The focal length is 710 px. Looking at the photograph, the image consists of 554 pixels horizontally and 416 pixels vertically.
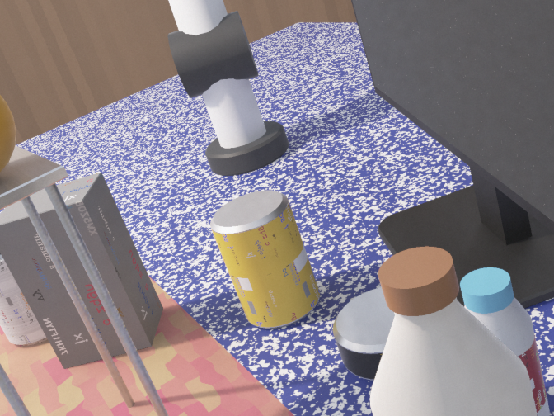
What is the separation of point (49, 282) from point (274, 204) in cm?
22.3

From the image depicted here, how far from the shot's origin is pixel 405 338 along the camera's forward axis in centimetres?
28.2

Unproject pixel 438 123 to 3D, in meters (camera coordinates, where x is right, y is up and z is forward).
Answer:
(0.155, 0.081, 0.671)

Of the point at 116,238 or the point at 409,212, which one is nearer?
the point at 116,238

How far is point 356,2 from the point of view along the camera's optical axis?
82.8 centimetres

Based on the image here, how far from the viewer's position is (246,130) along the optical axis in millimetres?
1034

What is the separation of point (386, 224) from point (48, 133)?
1173 millimetres

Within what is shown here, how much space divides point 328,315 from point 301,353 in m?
0.05

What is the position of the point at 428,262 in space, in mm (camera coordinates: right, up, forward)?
(60, -22, 280)

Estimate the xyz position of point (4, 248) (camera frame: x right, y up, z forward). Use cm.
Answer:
(-24.7, -3.6, 64.5)

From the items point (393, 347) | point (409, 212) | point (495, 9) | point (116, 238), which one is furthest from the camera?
point (409, 212)

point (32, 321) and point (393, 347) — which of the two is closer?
point (393, 347)

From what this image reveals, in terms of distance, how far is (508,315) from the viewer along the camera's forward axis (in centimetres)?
42.0

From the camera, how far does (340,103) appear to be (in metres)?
1.19

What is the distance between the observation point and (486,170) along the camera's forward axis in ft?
1.91

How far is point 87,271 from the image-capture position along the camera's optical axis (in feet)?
1.49

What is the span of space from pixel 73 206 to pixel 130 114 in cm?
101.1

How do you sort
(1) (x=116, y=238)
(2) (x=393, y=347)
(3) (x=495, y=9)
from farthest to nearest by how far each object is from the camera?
(1) (x=116, y=238) > (3) (x=495, y=9) > (2) (x=393, y=347)

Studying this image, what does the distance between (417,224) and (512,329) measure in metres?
0.30

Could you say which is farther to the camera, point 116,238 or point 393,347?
point 116,238

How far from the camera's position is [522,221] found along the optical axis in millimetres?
627

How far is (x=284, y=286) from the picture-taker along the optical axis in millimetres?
628

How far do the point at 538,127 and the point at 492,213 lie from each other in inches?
7.75
